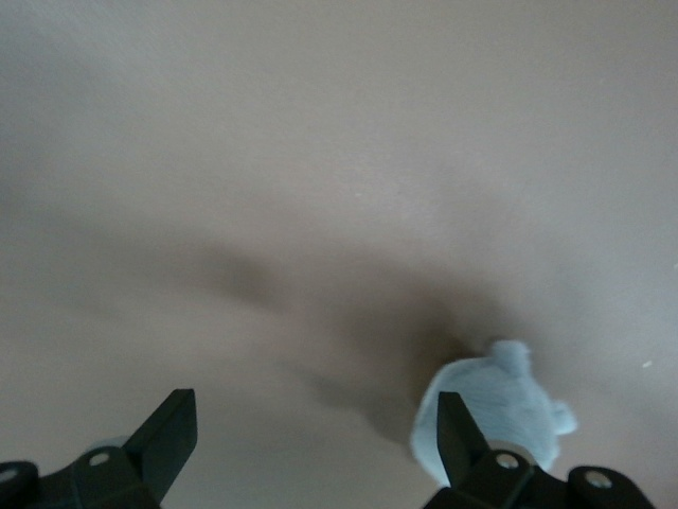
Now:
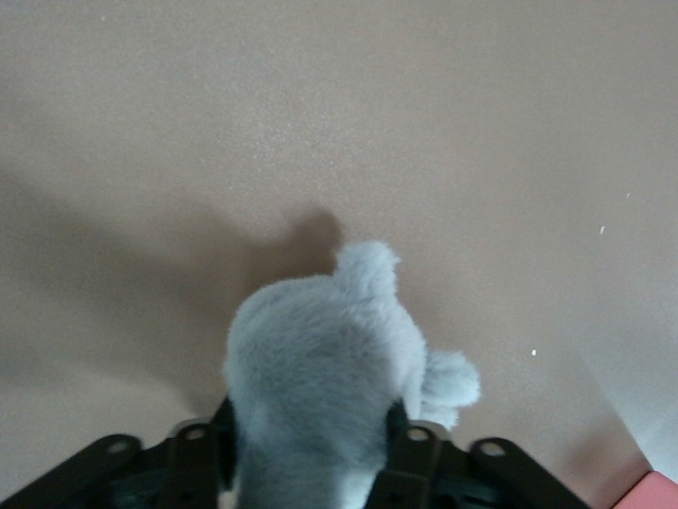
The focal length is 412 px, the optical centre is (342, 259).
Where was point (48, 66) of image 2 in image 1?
[340, 287]
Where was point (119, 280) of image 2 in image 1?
[376, 373]
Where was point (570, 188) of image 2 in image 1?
[636, 247]
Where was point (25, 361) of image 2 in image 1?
[340, 420]
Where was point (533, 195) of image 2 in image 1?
[607, 261]
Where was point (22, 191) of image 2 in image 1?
[334, 342]
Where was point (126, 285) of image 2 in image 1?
[379, 375]
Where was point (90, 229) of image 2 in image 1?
[362, 352]
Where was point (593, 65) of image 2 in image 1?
[627, 171]
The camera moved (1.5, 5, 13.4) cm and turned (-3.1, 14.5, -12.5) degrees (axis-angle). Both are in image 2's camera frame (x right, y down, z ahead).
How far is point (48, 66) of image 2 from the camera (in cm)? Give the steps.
Same point in image 1: (340, 287)
Lens distortion: small
Without the rotation = (340, 287) rotated by (3.1, -14.5, 12.5) degrees = (230, 253)
Parallax in y = 253 - 66 = 187 px
Pixels from centre = 253 - 259 = -6 px
Depth = (focal length * move down - pixels from centre * move ahead) / parallax = (412 * 5 - (-6) * 13.4) / 187 = (2060 - (-80.4)) / 187 = 2140.4 / 187 = 11.4 cm
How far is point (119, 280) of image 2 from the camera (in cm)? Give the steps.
Same point in image 1: (376, 373)
Lens distortion: small
Without the rotation = (376, 373) rotated by (3.1, -14.5, 12.5) degrees = (249, 344)
Parallax in x = 249 - 119 = 130 px
Pixels from centre = 249 - 342 = -93 px
Depth = (focal length * move right - pixels from centre * move ahead) / parallax = (412 * 1.5 - (-93) * 13.4) / 130 = (618 - (-1246.2)) / 130 = 1864.2 / 130 = 14.3 cm
